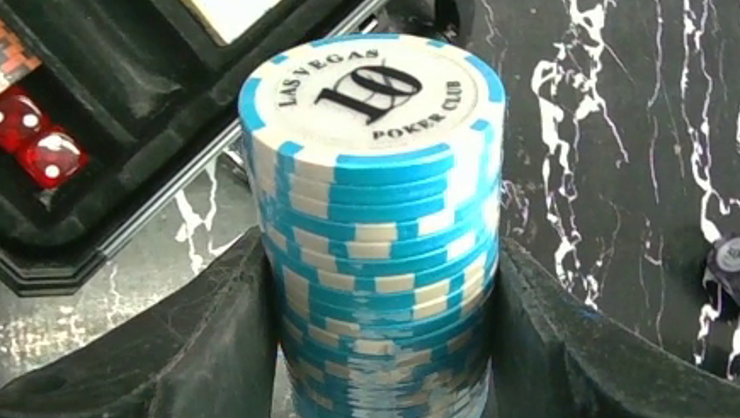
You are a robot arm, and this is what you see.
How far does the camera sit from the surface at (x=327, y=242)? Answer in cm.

10.4 centimetres.

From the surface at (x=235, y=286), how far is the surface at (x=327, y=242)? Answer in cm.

1.7 centimetres.

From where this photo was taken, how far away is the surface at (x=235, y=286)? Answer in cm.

11.1 centimetres.

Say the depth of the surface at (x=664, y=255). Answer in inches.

18.5 inches.

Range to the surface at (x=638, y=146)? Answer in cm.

45.1 centimetres.

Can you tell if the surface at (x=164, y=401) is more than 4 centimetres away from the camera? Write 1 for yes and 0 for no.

1

